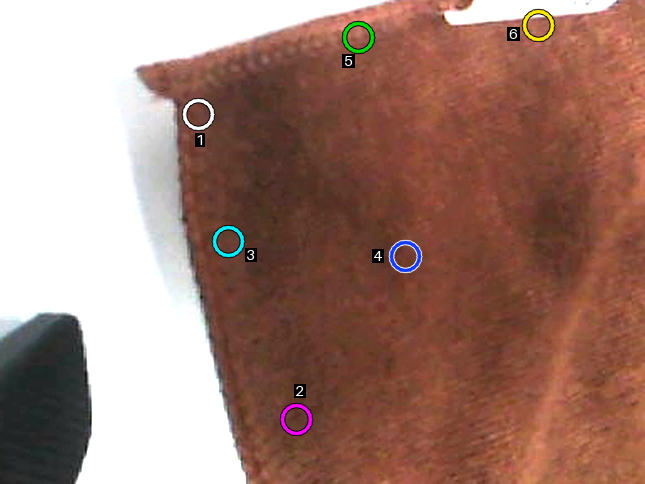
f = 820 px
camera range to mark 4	14cm
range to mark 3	13cm
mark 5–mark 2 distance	6cm
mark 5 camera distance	13cm
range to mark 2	14cm
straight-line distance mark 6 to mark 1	6cm
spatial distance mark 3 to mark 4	3cm
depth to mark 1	13cm
